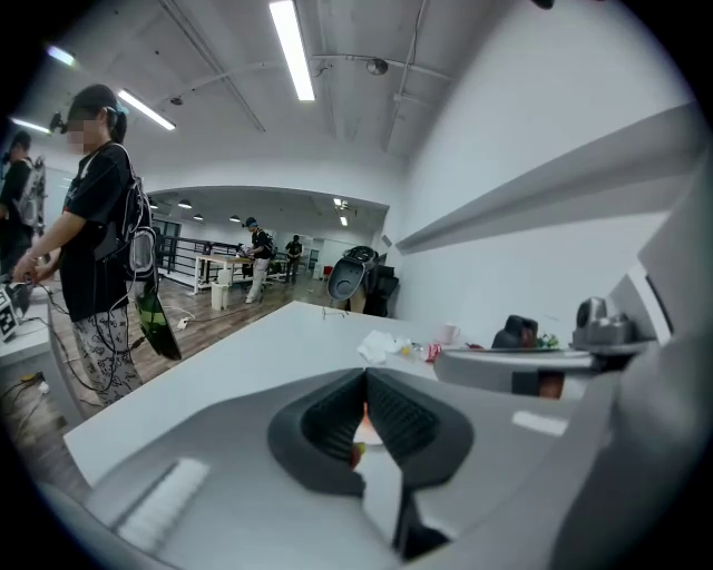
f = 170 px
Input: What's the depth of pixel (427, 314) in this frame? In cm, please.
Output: About 137.2 cm
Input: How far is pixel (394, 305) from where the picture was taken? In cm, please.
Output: About 237.4 cm
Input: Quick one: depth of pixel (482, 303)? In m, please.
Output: About 0.765 m
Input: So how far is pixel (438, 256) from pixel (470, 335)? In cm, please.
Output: About 79.1 cm
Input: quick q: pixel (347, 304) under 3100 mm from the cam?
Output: Yes
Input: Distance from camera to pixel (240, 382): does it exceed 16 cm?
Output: Yes
